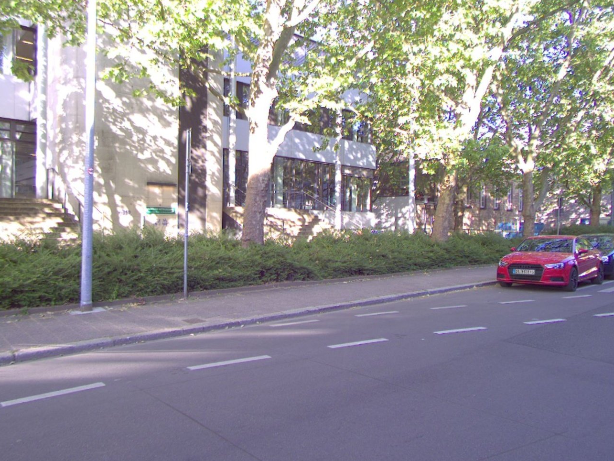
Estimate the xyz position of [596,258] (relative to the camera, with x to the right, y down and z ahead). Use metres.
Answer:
(7.94, 0.73, 14.22)

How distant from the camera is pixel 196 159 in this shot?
18687 mm

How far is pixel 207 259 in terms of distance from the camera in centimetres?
1010

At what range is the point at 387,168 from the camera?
45.9m

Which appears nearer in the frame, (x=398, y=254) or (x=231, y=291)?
(x=231, y=291)

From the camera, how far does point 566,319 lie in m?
8.51

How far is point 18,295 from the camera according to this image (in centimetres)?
711

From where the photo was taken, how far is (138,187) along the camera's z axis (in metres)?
16.9

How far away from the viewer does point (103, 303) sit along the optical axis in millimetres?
8010

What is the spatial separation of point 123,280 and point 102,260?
661mm

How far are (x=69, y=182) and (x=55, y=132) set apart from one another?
74.8 inches

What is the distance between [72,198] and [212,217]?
18.5 ft

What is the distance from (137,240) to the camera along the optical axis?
9765 mm

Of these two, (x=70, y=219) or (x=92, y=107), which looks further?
(x=70, y=219)

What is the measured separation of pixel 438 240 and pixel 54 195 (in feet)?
44.9

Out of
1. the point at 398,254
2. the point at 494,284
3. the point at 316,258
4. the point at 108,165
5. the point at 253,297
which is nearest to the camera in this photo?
the point at 253,297

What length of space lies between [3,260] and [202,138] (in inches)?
475

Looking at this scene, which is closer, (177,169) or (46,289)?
(46,289)

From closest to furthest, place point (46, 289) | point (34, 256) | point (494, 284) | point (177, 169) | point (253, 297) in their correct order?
point (46, 289) < point (34, 256) < point (253, 297) < point (494, 284) < point (177, 169)

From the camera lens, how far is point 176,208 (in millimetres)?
18007

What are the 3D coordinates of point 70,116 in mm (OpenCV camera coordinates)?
(-8232, -3797, 15621)

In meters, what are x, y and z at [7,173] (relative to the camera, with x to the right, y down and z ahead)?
(-12.56, -2.31, 18.59)

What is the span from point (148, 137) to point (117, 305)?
10.5 meters
